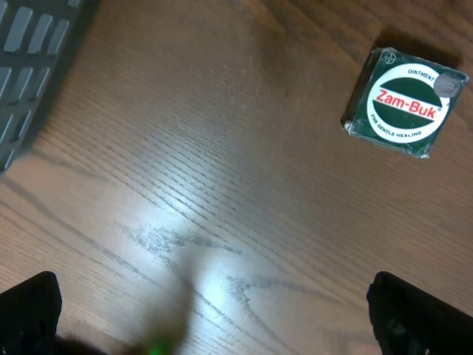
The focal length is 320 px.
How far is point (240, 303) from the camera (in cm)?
31.9
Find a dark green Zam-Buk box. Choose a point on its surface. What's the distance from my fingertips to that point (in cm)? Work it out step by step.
Where the fingertips would meet: pixel (208, 291), depth ≈ 9.5 cm
Dark green Zam-Buk box: pixel (400, 109), depth ≈ 23.0 cm
Forward = object depth − fingertip depth = 23.0 − 9.5 = 13.5 cm
Right of the fingertips ≈ 13.8 cm
Down from the fingertips ≈ -8.3 cm
Straight-line distance = √(forward² + right² + down²) = √(13.5² + 13.8² + (-8.3)²) = 21.0 cm
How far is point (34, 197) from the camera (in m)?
0.321
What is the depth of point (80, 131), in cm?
29.5
